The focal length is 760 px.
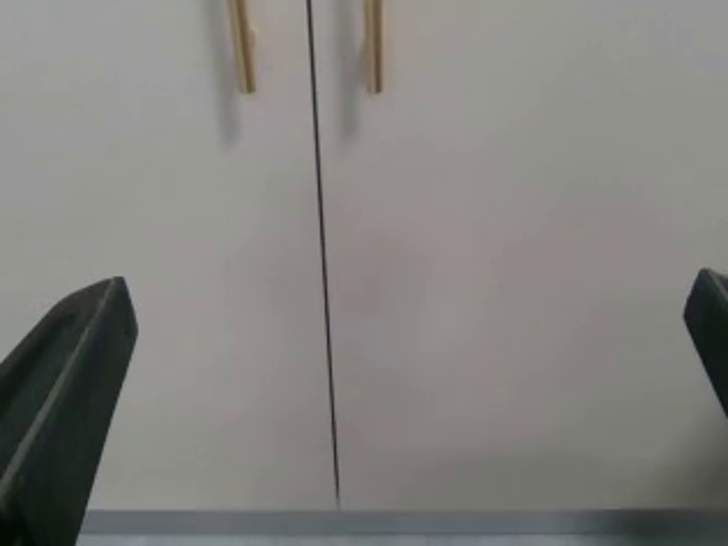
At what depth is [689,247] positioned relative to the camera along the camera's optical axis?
0.583 meters

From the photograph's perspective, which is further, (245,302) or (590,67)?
(245,302)

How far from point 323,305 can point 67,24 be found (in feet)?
0.895

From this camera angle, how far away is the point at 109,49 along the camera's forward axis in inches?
19.17

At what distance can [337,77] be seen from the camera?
1.641ft

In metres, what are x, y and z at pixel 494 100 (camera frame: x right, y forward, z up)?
(0.087, 0.511, 0.115)

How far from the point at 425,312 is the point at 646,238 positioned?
0.595 feet

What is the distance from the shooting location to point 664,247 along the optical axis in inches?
22.93

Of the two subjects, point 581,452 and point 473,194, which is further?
point 581,452

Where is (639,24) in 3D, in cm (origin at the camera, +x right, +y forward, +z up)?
(17.3, 48.3, 15.6)

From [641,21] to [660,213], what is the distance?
0.148 meters

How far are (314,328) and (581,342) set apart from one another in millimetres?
229

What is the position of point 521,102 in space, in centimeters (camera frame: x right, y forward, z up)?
(10.6, 51.2, 11.4)

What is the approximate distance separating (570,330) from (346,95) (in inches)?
10.98

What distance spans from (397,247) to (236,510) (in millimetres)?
368

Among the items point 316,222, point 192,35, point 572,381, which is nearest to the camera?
point 192,35

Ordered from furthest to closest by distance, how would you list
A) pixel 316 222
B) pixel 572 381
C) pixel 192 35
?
pixel 572 381 > pixel 316 222 > pixel 192 35

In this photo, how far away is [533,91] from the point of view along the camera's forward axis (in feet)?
1.665

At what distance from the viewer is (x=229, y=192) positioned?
54.9 centimetres

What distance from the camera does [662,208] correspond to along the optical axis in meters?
0.563

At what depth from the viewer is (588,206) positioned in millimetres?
561

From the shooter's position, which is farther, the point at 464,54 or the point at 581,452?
the point at 581,452

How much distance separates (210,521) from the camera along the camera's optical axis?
860mm
